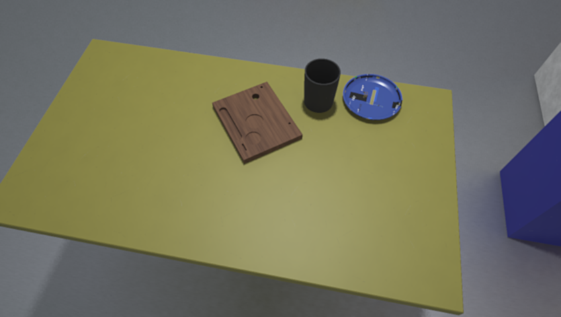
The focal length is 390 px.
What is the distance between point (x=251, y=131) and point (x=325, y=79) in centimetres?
26.1 cm
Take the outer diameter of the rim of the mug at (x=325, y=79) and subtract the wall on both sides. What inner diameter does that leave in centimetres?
8.7 cm
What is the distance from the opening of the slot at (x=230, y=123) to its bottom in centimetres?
0.9 cm
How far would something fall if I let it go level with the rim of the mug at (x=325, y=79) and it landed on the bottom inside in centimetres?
11.7 cm
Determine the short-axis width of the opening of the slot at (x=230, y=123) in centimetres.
2.2 cm
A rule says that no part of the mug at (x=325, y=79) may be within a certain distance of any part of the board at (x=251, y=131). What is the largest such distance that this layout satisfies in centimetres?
6.2 cm
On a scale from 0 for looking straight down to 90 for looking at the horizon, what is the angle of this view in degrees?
31 degrees
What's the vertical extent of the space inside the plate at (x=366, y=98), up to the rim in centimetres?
1.4 cm
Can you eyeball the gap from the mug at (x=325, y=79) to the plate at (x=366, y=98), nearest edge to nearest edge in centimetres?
2.6 cm
